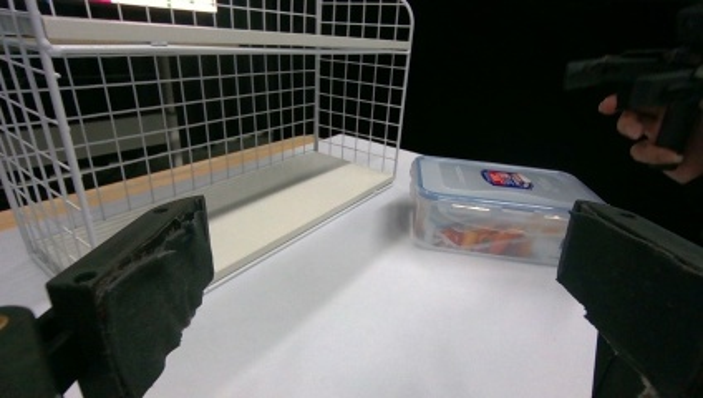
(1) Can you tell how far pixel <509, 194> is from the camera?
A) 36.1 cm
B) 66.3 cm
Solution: A)
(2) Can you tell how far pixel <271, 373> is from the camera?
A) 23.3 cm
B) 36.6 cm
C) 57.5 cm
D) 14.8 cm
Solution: A)
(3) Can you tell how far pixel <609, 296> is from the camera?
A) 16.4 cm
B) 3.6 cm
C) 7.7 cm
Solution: C)
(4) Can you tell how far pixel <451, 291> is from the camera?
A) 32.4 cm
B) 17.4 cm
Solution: A)
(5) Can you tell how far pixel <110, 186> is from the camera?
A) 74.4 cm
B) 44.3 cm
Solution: B)
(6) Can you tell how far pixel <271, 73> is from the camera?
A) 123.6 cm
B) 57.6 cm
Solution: B)
